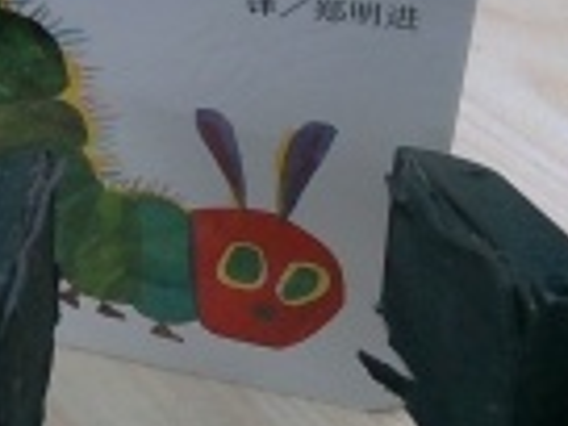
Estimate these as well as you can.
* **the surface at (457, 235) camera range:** 3 inches
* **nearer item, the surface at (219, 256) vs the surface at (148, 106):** the surface at (148, 106)
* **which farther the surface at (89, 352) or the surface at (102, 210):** the surface at (89, 352)
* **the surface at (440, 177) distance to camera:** 4 inches
